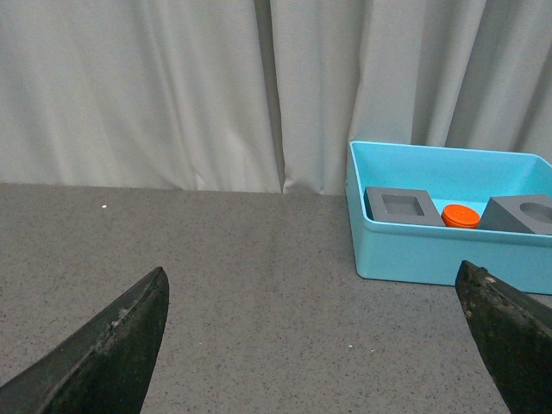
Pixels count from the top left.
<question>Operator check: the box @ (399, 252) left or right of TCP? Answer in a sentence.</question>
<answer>For the box @ (399, 252), it's right.</answer>
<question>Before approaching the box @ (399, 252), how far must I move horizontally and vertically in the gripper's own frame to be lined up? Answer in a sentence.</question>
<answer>Move the gripper 0.147 meters to the right and 0.193 meters down.</answer>
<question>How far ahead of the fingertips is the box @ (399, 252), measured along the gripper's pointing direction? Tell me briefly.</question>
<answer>0.270 meters more.</answer>
